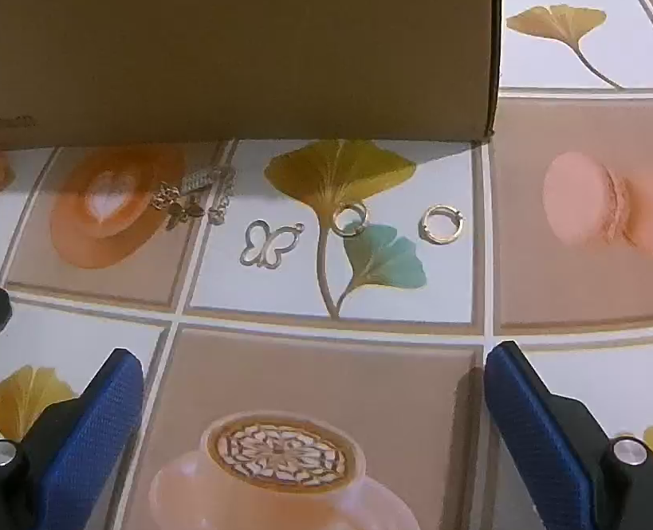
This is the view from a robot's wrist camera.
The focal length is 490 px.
Say the depth of point (x=529, y=348). [centimeters] Digits only. Answer: 12.2
Give me the range from the camera to point (x=520, y=501). [centimeters] Digits only. Answer: 10.2
Please tell me the depth of point (x=541, y=63) as seen from the camera. [centimeters] Digits only. Answer: 17.8
How far into the scene is point (x=104, y=12), counting from the camera in centimeters? Digits only. Answer: 13.5
What is the direct line distance between point (x=541, y=63) and point (x=300, y=339) in centimeters? Digits only. Answer: 14.7
Give me the range from the camera to point (x=293, y=489). [centimeters] Digits only. Answer: 11.7
What is the true 3D distance from point (x=297, y=41) to point (x=520, y=501) in centimeters? Digits only. Answer: 14.1
